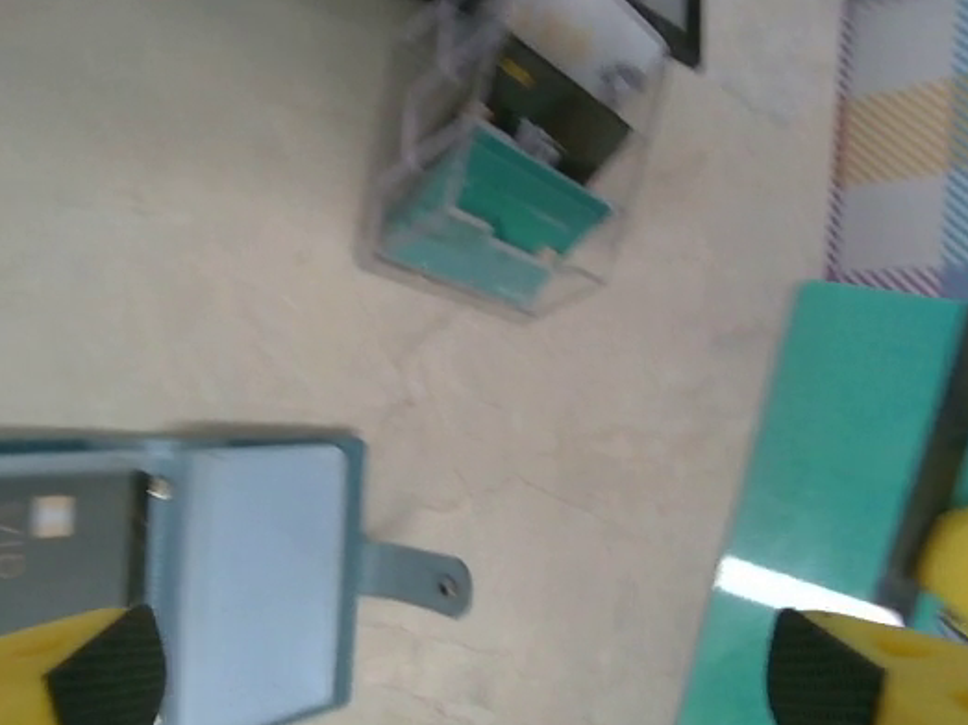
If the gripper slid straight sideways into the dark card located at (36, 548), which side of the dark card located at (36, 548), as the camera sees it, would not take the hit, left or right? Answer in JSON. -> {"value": "left"}
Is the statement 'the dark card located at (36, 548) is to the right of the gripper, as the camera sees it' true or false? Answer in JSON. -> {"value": "false"}
